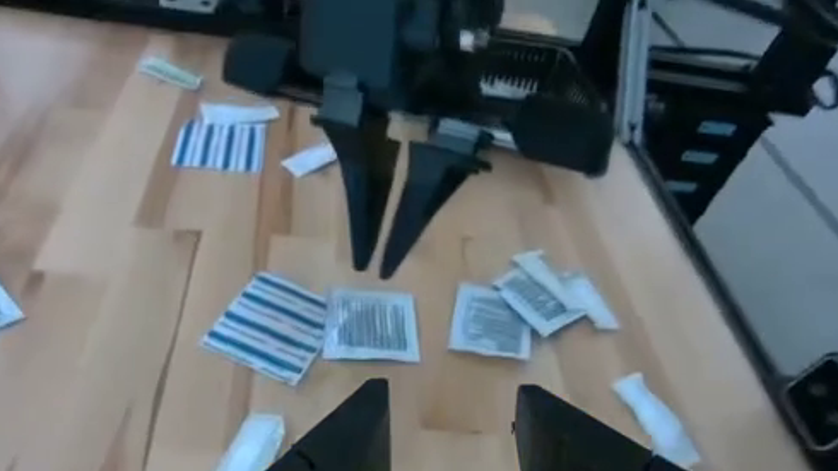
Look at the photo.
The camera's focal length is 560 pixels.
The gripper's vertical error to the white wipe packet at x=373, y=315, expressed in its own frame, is 6 cm down.
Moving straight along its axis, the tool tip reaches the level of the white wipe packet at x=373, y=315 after 21 cm.
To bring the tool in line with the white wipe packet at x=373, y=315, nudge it left.
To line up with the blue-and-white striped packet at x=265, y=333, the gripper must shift left.
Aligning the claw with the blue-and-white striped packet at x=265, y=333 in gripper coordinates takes 9 cm to the left and 6 cm down.
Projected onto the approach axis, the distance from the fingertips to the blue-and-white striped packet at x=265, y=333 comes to 19 cm.
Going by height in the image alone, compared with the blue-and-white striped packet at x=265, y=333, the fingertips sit lower.
